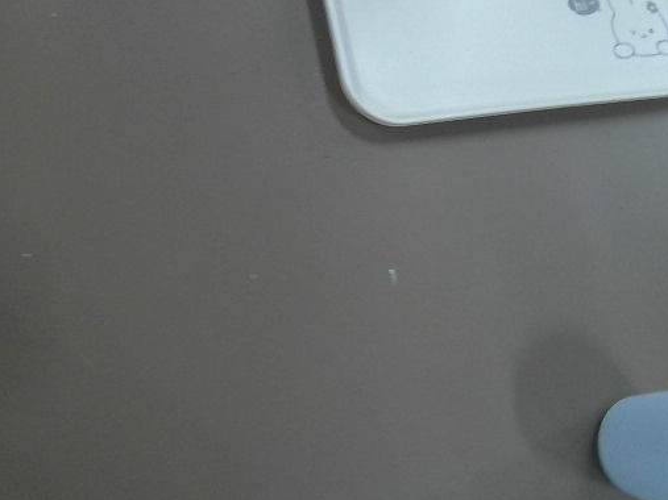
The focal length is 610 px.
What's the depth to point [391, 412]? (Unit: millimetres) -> about 340 mm
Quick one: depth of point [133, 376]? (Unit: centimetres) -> about 30.5 cm
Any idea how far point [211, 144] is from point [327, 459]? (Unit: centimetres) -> about 18.2 cm
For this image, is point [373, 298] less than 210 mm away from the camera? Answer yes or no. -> no
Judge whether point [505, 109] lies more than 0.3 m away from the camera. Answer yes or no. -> yes
